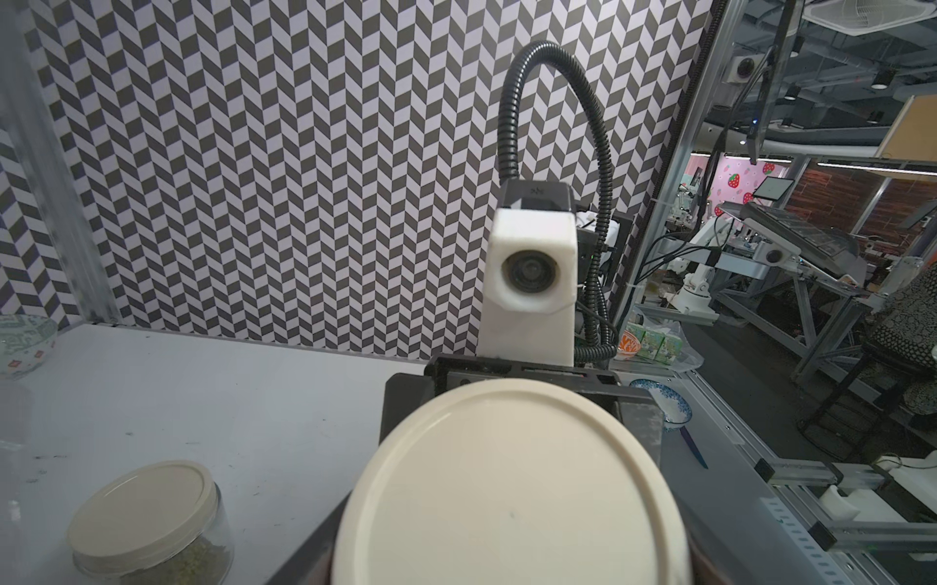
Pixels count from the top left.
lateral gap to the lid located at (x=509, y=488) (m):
0.004 right
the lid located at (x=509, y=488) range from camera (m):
0.073
